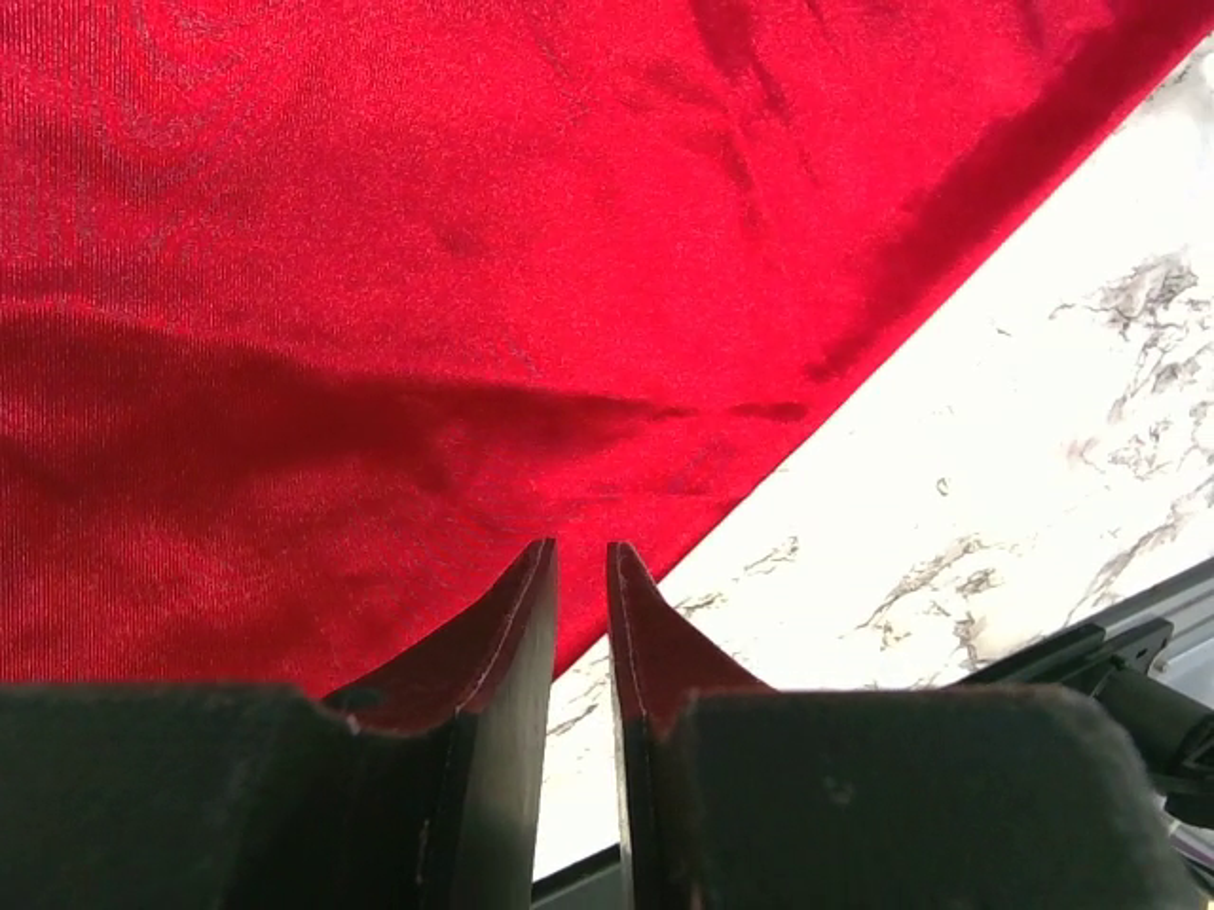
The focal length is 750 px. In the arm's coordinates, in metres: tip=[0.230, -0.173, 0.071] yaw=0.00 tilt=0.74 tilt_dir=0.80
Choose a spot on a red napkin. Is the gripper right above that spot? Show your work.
Red napkin: pixel (389, 292)
Going straight down, the gripper lands at: (471, 469)
Offset right in the picture ≈ -0.017 m
Offset up in the picture ≈ 0.047 m
Picture right, in the arm's axes = (cos(yaw), sin(yaw)) = (cos(0.00), sin(0.00)) = (1.000, 0.000)
Picture up, in the arm's axes = (-sin(yaw), cos(yaw)) = (0.000, 1.000)
Move = offset right × picture right + offset up × picture up = -0.017 × (1.000, 0.000) + 0.047 × (0.000, 1.000) = (-0.017, 0.047) m
Target = tip + move = (0.230, -0.173) + (-0.017, 0.047) = (0.213, -0.126) m
Length of the move = √((-0.017)² + 0.047²) = 0.050 m
Lined up (within 0.02 m)? 0.050 ≥ 0.02, so no
